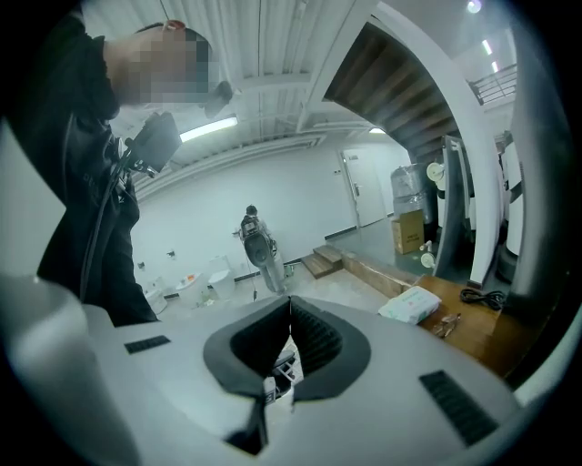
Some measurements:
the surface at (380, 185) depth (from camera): 127 inches.
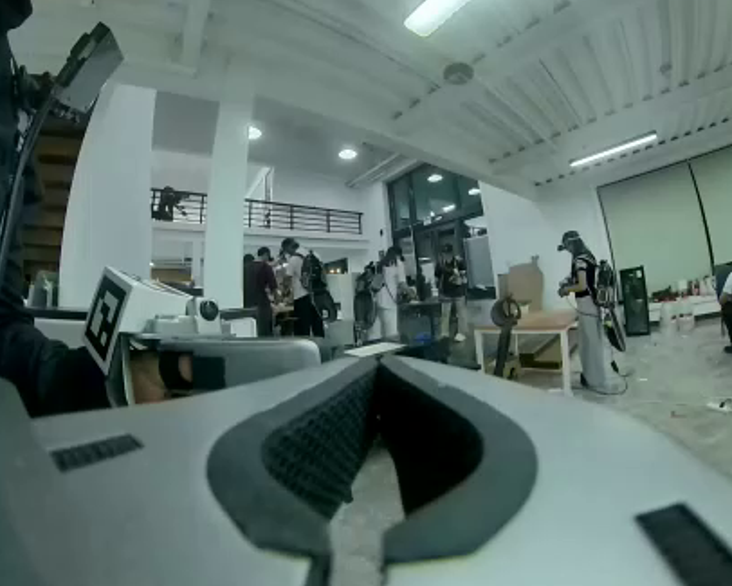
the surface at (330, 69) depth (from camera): 64 inches.
